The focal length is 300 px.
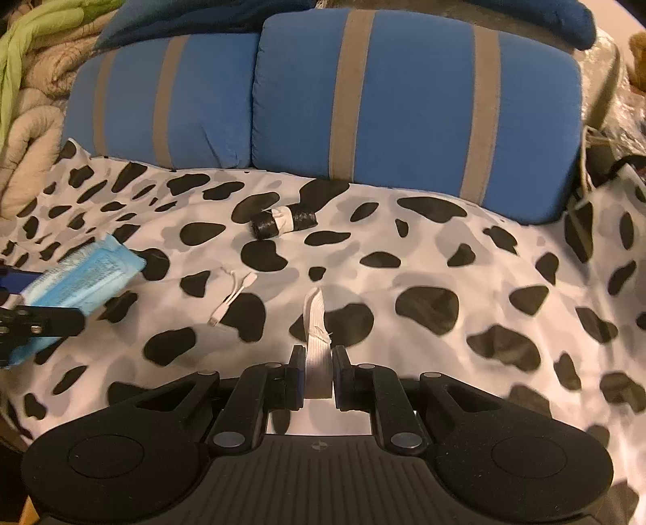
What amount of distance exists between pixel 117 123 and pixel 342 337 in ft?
2.267

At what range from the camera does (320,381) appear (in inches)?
5.14

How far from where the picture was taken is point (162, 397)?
6.9 cm

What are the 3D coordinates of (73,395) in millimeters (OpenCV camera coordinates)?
(-263, 122, 226)

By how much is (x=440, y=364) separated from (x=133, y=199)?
2.053 feet

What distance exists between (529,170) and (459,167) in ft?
0.406

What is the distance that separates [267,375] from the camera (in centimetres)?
9.2

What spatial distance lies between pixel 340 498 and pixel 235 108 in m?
0.614

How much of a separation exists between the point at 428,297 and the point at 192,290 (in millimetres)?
277

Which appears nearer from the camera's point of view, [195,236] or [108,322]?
[108,322]

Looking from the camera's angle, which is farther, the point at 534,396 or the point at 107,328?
the point at 107,328

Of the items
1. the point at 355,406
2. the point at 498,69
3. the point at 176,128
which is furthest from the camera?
the point at 176,128

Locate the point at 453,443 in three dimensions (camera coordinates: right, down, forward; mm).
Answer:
(28, 33, 52)

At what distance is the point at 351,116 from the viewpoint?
436 mm

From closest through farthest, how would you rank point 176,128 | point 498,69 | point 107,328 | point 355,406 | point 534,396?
point 355,406
point 534,396
point 107,328
point 498,69
point 176,128

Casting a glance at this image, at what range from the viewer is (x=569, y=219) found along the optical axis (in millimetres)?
355

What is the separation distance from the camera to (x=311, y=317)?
14.9 centimetres

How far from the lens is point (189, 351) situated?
0.286 meters

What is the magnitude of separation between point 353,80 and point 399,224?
0.819ft

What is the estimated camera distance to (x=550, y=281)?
333mm

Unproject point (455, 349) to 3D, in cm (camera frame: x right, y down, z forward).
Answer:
(13.5, 6.8, 27.5)

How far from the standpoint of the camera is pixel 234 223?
1.457 ft
